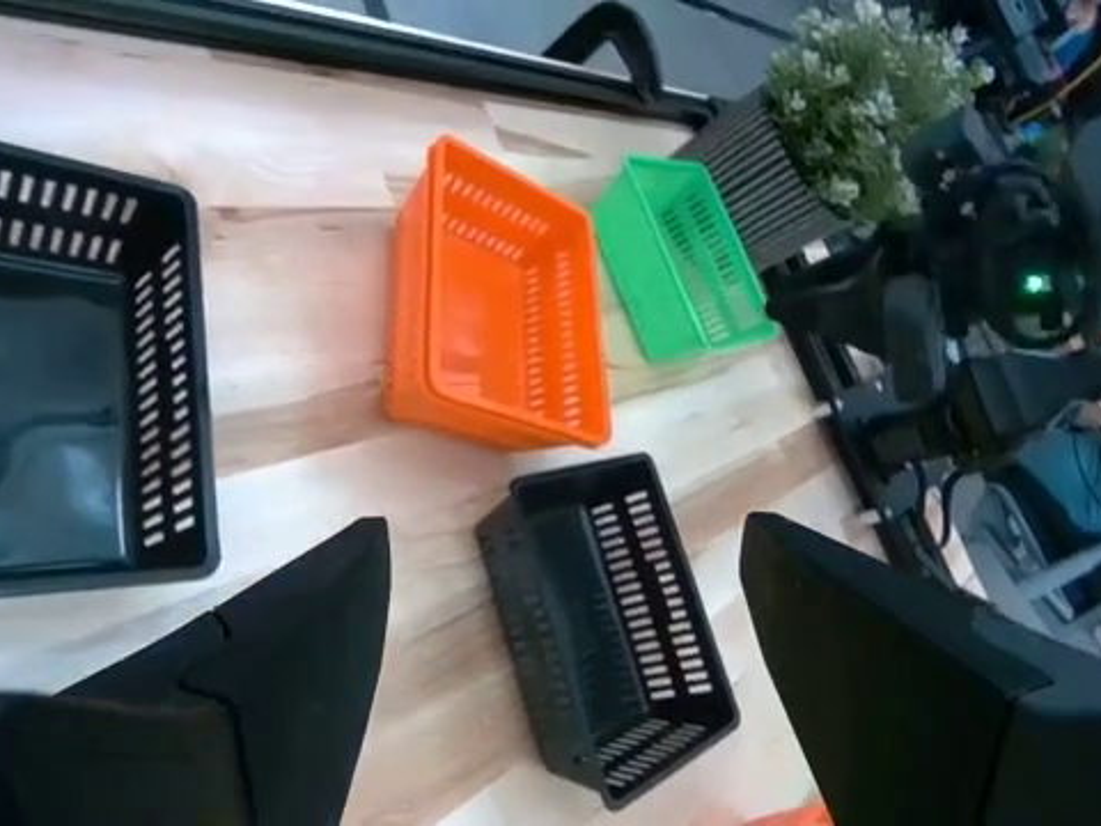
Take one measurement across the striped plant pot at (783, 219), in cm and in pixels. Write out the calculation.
Real size ≈ 13.0 cm
Edges: (717, 117), (799, 250)
Size in the image = √((799 − 717)² + (250 − 117)²) = 156 px
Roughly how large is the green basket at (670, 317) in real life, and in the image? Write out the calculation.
Real size ≈ 16.6 cm
Edges: (632, 156), (715, 350)
Size in the image = √((715 − 632)² + (350 − 156)²) = 211 px
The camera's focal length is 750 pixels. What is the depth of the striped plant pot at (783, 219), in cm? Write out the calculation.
Depth = focal length × real size ÷ size in the image = 750 × 13.0 ÷ 156 = 62.5 cm
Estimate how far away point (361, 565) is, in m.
0.089
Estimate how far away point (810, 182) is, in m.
0.563
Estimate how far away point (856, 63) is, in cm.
52.6
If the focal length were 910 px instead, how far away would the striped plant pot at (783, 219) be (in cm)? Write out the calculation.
Depth = focal length × real size ÷ size in the image = 910 × 13.0 ÷ 156 = 75.8 cm
